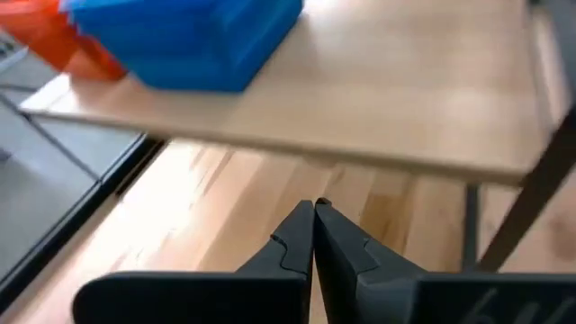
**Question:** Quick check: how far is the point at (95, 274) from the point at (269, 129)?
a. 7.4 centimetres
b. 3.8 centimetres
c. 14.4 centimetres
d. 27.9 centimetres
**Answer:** d

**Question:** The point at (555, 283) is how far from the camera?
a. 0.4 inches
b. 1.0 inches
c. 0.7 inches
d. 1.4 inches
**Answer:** d

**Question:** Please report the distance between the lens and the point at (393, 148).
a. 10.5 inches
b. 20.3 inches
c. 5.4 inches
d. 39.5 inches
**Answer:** c

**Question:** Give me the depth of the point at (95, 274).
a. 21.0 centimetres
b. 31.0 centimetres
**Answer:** b

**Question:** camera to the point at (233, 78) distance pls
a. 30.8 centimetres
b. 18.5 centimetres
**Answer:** b

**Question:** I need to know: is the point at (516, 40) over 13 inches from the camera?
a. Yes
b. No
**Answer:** b

